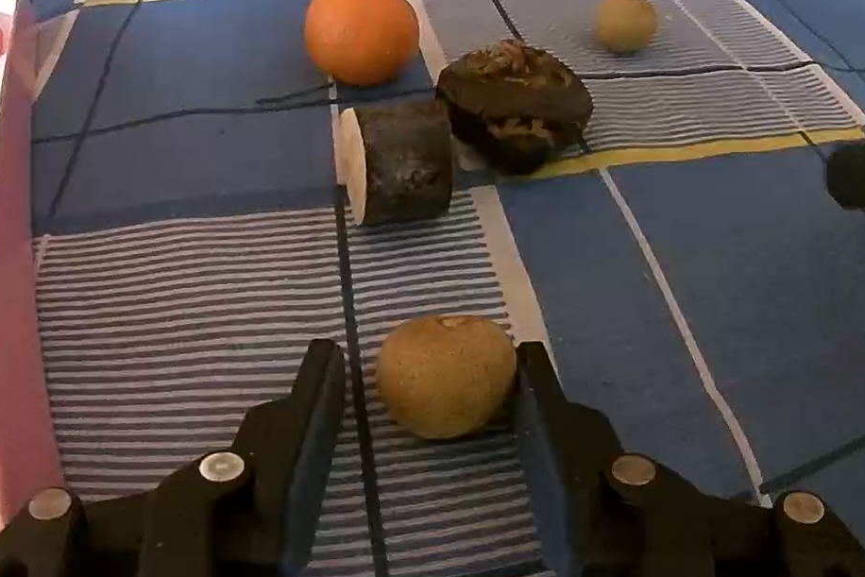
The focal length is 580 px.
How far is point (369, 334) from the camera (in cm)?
13.2
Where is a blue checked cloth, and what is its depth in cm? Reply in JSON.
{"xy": [711, 303], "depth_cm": 13.6}
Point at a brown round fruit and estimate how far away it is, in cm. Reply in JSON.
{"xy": [448, 373], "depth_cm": 10.2}
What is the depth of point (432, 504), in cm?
10.2
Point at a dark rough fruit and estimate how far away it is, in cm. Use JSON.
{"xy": [514, 106], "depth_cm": 16.2}
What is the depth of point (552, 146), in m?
0.165
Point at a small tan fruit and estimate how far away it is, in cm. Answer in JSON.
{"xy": [625, 24], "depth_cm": 21.1}
